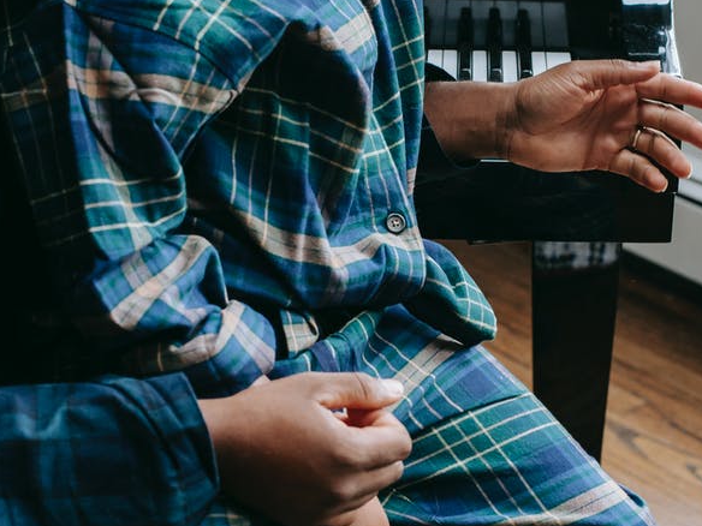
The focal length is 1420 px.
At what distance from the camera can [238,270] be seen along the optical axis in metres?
1.05

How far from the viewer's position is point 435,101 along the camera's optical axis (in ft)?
4.16

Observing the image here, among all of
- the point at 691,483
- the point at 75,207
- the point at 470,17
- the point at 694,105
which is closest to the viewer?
the point at 75,207

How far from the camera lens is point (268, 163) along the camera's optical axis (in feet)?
3.45

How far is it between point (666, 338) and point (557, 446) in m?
0.99

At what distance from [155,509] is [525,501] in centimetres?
32

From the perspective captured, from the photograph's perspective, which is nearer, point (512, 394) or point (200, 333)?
point (200, 333)

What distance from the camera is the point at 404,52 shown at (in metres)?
1.16

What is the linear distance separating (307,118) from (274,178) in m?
0.05

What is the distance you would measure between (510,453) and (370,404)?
20 cm

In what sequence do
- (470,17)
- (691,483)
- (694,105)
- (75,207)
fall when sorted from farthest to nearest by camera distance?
(691,483) > (470,17) > (694,105) > (75,207)

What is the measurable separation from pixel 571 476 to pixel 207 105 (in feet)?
1.39

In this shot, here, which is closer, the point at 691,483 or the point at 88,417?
the point at 88,417

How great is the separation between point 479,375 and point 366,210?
0.18 meters

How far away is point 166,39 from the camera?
3.17 feet

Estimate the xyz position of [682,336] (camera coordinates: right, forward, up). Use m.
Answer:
(0.50, 2.10, -0.11)

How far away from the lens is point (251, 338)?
3.34 ft

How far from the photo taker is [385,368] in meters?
1.14

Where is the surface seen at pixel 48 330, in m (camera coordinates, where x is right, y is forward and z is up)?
(-0.22, 1.04, -0.05)

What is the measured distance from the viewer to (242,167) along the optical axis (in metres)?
1.05

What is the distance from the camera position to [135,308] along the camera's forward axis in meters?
0.95

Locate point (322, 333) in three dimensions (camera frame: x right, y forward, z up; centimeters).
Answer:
(-2, 110, -5)
